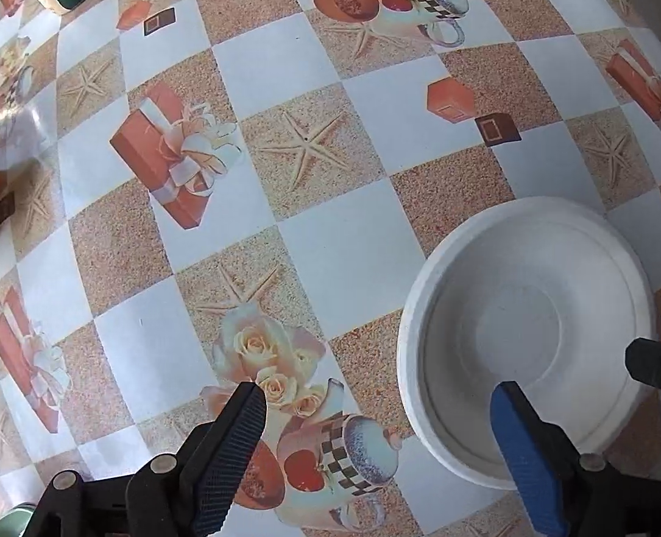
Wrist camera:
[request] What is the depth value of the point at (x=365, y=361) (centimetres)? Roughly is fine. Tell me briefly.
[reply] Around 18 centimetres.
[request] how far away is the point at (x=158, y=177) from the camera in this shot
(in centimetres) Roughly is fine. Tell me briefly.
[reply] 20 centimetres, roughly.
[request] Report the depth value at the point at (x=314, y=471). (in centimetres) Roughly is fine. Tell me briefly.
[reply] I'd estimate 18 centimetres.
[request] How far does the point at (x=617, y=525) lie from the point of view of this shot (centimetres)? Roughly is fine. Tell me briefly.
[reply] Looks like 4 centimetres.
